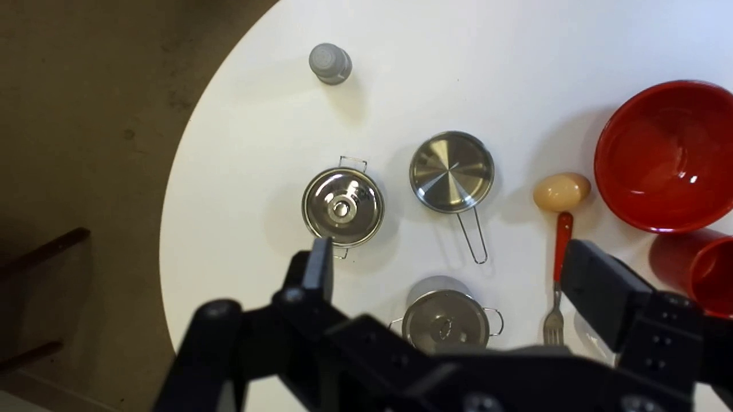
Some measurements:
Where in the image do you see any lid, and how far from the camera (in mm)?
(437, 317), 492 millimeters
How far off is the spot at (715, 35) from whoever took this picture (mm)? Answer in a sentence.
I'd say 468 millimeters.
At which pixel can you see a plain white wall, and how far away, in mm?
I don't see the plain white wall anywhere in the frame.
How much distance separates the camera from the spot at (547, 307) (mm)? Tell me briefly.
Close to 535 millimeters.
